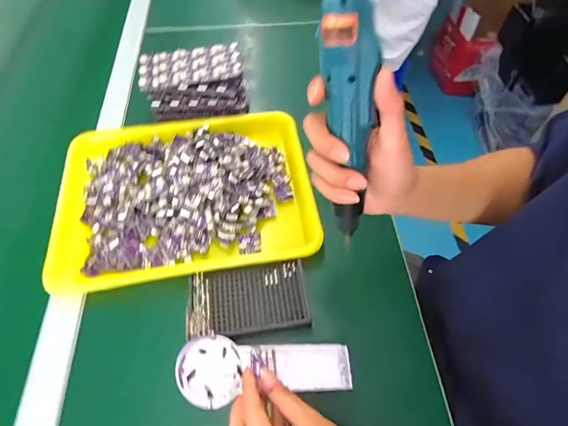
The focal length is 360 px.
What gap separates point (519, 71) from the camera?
4.058 ft

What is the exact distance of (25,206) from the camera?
0.893m

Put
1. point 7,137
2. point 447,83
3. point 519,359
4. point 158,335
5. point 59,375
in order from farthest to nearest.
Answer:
1. point 447,83
2. point 7,137
3. point 158,335
4. point 59,375
5. point 519,359

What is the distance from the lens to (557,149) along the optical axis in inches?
13.04

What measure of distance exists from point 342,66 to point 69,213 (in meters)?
0.420

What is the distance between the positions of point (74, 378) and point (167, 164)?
0.923 ft

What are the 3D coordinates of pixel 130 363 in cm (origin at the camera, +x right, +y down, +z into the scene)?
(-19.6, 19.1, 47.1)

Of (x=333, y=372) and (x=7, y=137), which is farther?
(x=7, y=137)

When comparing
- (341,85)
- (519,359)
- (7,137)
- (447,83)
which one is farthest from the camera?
(447,83)

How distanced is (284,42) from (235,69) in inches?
11.34

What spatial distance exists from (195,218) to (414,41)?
33.64 inches

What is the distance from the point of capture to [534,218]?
12.54 inches

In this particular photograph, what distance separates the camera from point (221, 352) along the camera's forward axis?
37.2 cm

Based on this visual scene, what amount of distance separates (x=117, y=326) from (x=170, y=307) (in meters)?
0.071

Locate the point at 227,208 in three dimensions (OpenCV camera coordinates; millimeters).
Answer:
(-73, -6, 474)

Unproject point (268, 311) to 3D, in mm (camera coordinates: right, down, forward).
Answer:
(-18, 114, 425)

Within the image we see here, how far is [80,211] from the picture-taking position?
1.649 feet

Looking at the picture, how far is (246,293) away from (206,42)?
576mm

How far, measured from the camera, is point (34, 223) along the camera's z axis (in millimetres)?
904

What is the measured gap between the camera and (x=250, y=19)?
43.00 inches

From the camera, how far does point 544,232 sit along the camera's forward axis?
0.317 meters

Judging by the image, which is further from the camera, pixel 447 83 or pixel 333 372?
pixel 447 83

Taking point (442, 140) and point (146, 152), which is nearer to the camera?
point (146, 152)
